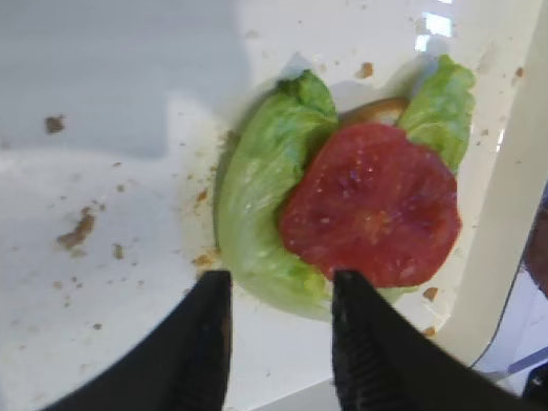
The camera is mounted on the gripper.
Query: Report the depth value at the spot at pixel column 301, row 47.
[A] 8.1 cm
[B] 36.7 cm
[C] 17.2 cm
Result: [C]
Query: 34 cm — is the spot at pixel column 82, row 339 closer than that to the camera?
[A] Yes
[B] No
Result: [A]
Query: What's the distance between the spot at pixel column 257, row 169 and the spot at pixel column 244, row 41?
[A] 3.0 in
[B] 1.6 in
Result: [B]
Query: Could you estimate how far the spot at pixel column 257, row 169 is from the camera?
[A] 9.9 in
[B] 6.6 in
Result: [B]
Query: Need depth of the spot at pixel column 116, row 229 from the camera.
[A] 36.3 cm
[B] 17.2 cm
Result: [B]
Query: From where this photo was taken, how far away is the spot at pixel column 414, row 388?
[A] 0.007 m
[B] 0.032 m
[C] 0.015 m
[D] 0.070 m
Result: [D]
